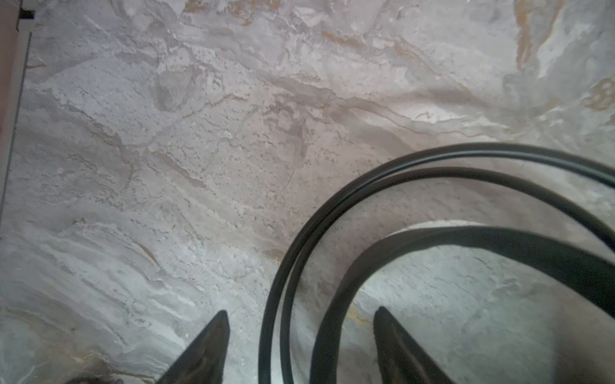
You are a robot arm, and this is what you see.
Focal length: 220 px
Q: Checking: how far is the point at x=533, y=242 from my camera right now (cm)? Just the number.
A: 11.4
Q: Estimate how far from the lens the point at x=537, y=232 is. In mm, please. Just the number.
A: 121
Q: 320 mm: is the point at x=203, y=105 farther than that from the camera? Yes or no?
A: no
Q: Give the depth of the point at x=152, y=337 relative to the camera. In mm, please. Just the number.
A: 146
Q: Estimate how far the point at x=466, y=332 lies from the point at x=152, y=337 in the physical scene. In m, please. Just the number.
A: 0.198
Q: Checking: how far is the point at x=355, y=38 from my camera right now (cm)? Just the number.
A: 14.0
